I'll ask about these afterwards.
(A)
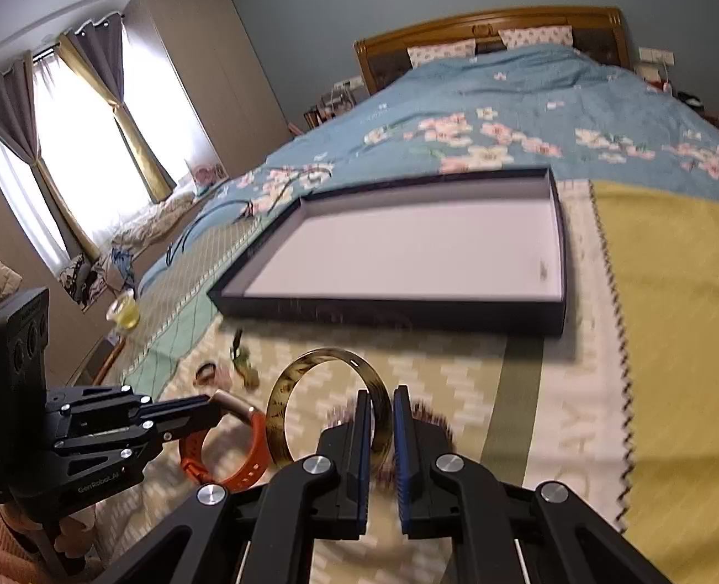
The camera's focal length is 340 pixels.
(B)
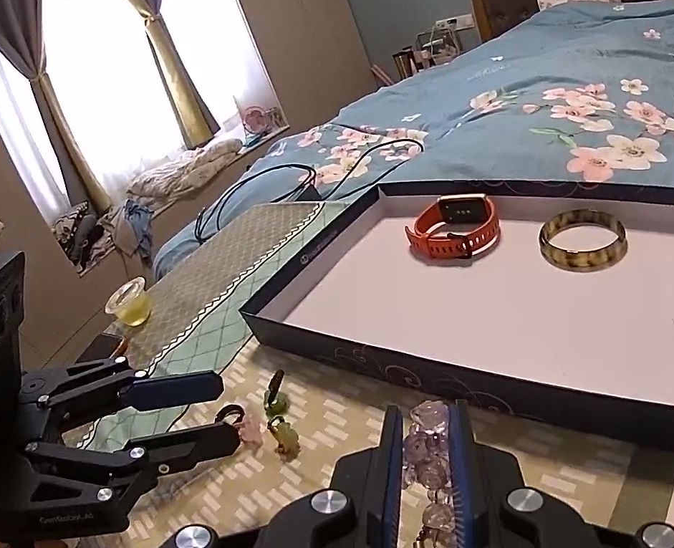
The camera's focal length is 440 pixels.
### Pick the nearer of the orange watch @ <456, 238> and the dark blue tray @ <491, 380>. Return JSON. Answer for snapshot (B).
{"result": "dark blue tray"}

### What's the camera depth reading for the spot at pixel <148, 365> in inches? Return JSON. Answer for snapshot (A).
{"result_in": 12.1}

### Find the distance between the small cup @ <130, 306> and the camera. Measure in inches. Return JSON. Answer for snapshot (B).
{"result_in": 17.6}

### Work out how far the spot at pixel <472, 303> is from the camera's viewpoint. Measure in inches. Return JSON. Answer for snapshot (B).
{"result_in": 10.5}

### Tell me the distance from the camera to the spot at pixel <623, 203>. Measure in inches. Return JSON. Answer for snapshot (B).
{"result_in": 10.3}

